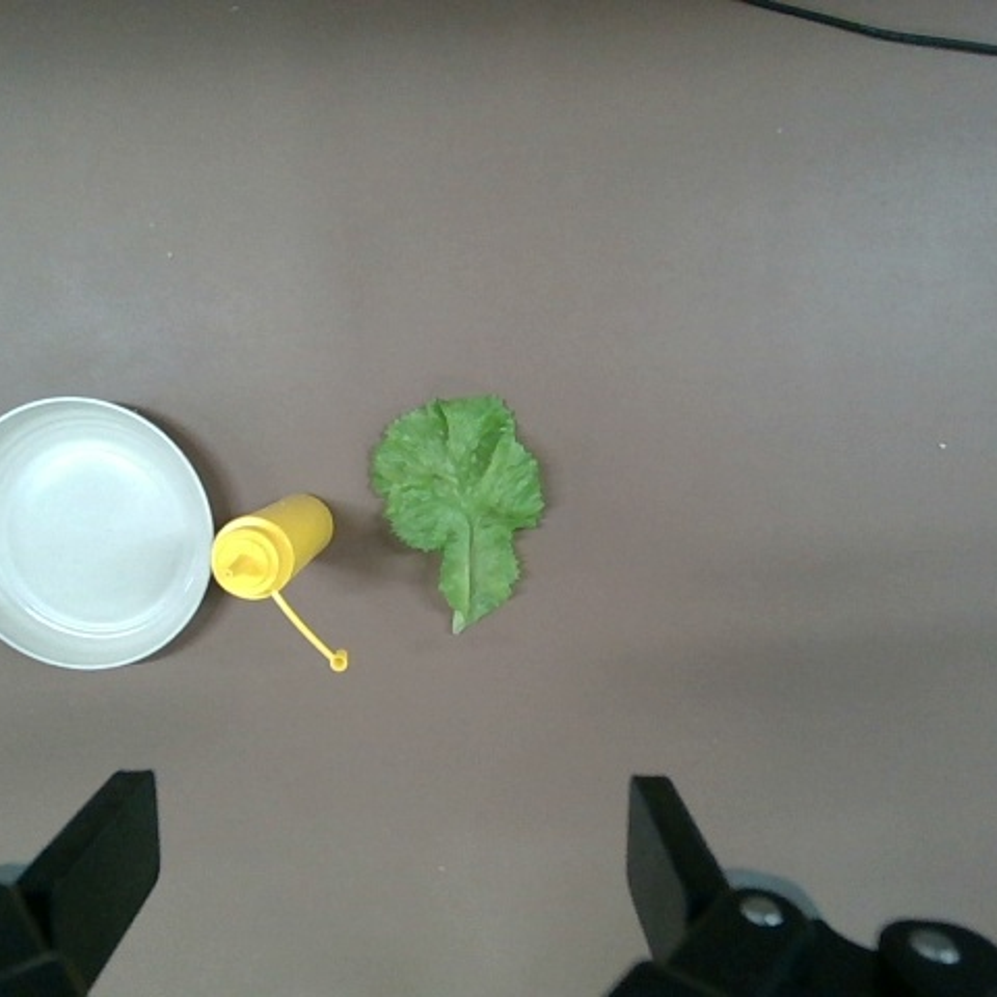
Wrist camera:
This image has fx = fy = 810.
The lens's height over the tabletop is 58.3 centimeters.
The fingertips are 42.9 centimeters off the tabletop.
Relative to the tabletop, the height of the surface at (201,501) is 2.0 centimeters.
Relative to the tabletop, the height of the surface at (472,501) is 2.0 centimeters.
